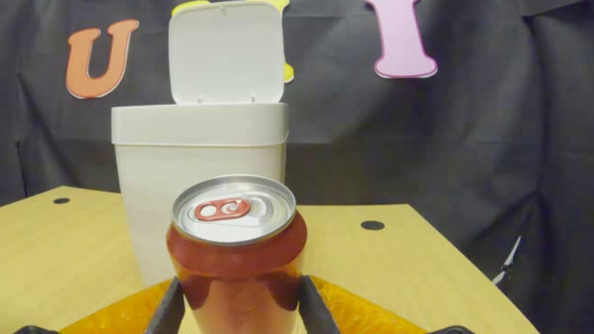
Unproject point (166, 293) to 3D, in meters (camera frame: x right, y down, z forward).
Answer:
(-0.058, 0.068, 0.116)

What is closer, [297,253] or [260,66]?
[297,253]

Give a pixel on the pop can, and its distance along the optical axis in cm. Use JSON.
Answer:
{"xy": [236, 264], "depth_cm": 9.9}

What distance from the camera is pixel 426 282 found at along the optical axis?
1.313 feet

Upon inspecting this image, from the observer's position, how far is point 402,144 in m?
0.731

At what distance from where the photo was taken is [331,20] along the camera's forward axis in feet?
2.278

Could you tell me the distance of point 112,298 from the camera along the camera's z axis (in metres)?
0.320

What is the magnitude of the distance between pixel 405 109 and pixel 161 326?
2.414 feet

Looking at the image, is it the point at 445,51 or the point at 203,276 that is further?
the point at 445,51

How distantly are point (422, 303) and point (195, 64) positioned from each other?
539mm

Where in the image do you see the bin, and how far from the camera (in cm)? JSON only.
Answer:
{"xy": [196, 172], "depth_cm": 28.2}

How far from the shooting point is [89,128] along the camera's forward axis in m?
0.788

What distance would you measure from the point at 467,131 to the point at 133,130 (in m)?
0.769

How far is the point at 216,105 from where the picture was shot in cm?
26.4

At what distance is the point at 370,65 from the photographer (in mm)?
691

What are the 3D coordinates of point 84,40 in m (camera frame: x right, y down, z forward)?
(-0.731, -0.510, 0.749)

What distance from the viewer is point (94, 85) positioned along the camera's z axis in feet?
2.521

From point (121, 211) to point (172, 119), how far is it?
0.539m

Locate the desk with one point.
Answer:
(5,264)
